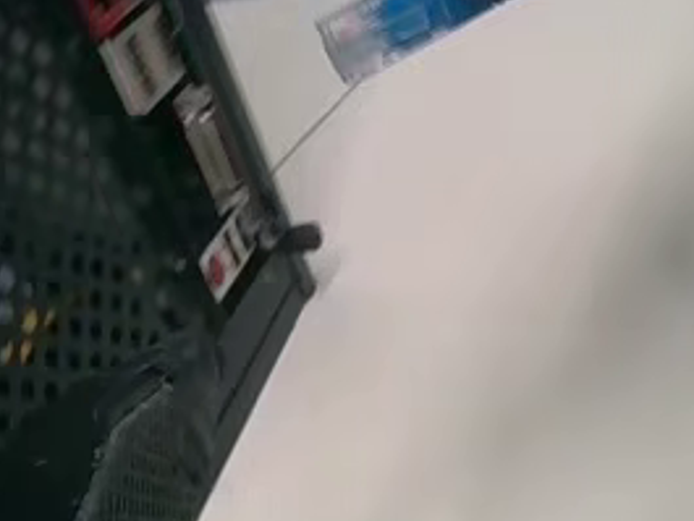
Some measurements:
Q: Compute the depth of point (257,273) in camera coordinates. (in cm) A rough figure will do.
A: 31 cm.
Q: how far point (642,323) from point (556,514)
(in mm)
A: 68 mm.
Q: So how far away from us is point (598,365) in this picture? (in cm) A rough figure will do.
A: 27 cm.
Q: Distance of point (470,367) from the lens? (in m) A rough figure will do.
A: 0.28 m.
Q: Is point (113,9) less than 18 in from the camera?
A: Yes.
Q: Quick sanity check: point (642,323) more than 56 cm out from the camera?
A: No.
